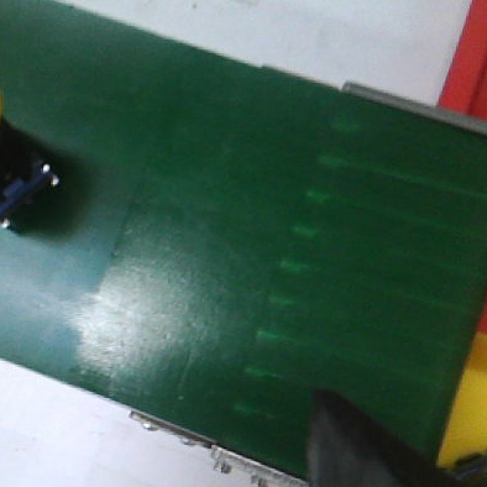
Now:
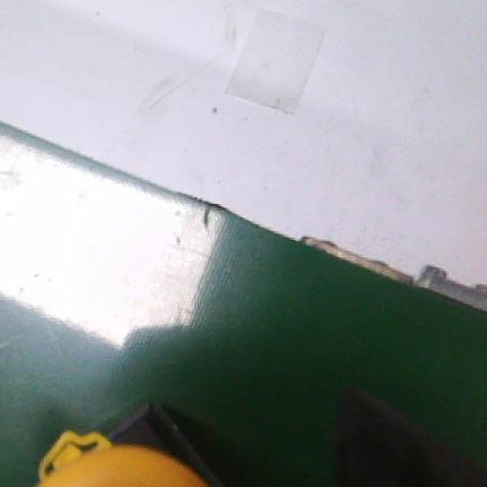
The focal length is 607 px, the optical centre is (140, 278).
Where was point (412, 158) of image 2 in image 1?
[349, 36]
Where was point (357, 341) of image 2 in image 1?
[300, 132]
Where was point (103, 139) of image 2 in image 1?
hidden
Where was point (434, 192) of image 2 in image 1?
[366, 60]
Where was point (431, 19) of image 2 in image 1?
out of view
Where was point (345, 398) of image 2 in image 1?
on the gripper
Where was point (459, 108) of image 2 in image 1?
out of view
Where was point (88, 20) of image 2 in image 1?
out of view
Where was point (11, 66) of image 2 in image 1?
out of view
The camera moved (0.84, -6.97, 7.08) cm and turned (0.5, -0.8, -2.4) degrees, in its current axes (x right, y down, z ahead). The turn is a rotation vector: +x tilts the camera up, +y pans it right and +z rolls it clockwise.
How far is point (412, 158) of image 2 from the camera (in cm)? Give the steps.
Match in image 1: (349, 36)
Lens distortion: small
Corrected for the turn = (349, 36) rotated by (-0.5, 0.8, 2.4) degrees = (368, 50)
Disparity in y = 50 - 158 = -108 px
Pixels from centre = 50 - 278 = -228 px
Depth = (focal length · move down - pixels from centre · move ahead) / disparity = (607 · (-6.97) - (-228) · 7.08) / (-108) = (-4230.79 - (-1614.24)) / (-108) = -2616.55 / (-108) = 24.2 cm
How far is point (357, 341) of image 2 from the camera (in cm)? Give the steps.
Match in image 1: (300, 132)
Lens distortion: small
Corrected for the turn = (300, 132) rotated by (-0.5, 0.8, 2.4) degrees = (315, 144)
Disparity in y = 144 - 341 = -197 px
Pixels from centre = 144 - 278 = -134 px
Depth = (focal length · move down - pixels from centre · move ahead) / disparity = (607 · (-6.97) - (-134) · 7.08) / (-197) = (-4230.79 - (-948.72)) / (-197) = -3282.07 / (-197) = 16.7 cm
